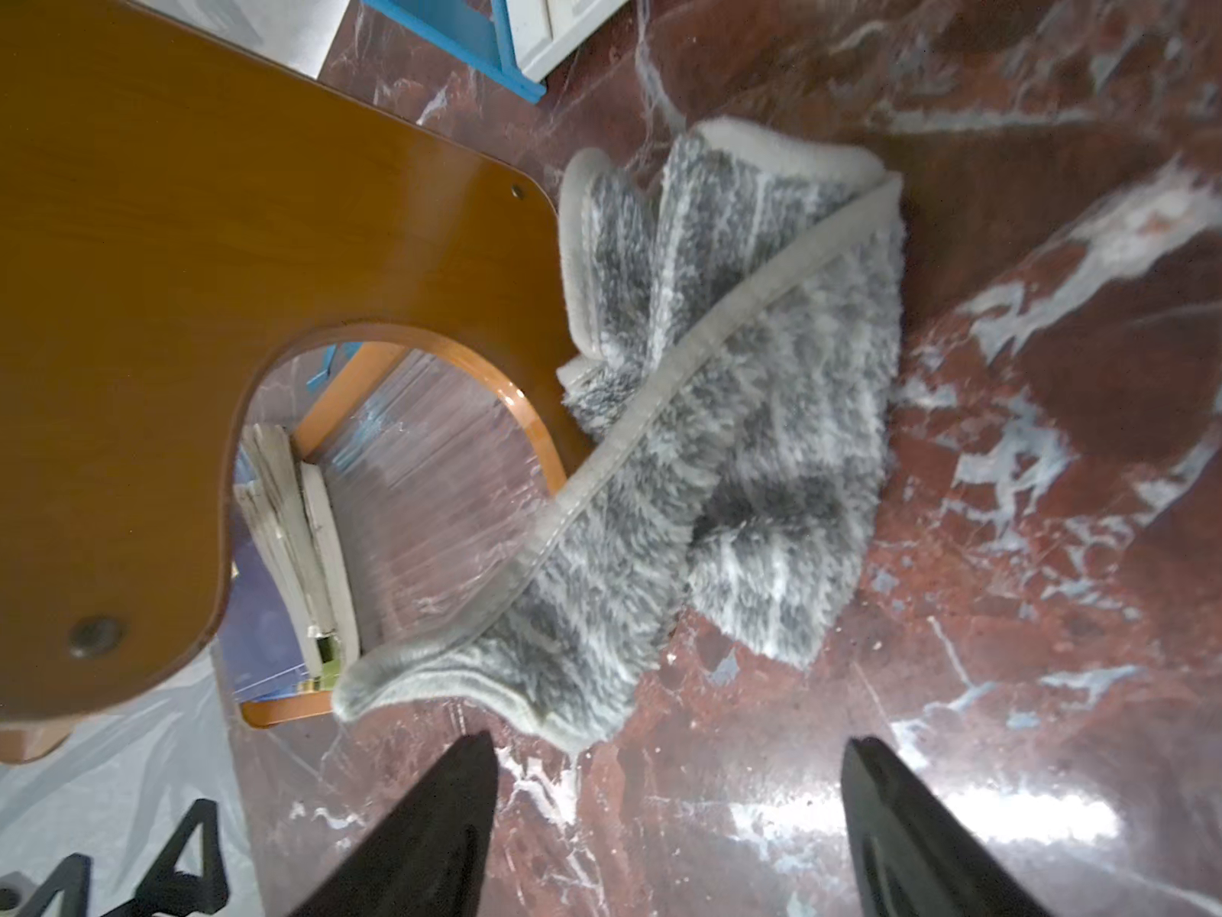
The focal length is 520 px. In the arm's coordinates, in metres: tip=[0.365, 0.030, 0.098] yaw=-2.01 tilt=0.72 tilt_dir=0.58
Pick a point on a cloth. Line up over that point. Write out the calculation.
Cloth: pixel (726, 413)
Going straight down, the gripper lands at: (799, 638)
Error right in the picture: about -0.011 m
Error up in the picture: about 0.058 m
Picture right, in the arm's axes = (cos(yaw), sin(yaw)) = (cos(-2.01), sin(-2.01)) = (-0.425, -0.905)
Picture up, in the arm's axes = (-sin(yaw), cos(yaw)) = (0.905, -0.425)
Move = error right * picture right + error up * picture up = -0.011 * (-0.425, -0.905) + 0.058 * (0.905, -0.425) = (0.057, -0.015) m
Target = tip + move = (0.365, 0.030) + (0.057, -0.015) = (0.422, 0.015) m
Distance to move = sqrt(0.057^2 + (-0.015)^2) = 0.059 m
Lined up before the move (within 0.02 m)? 0.059 >= 0.02, so no
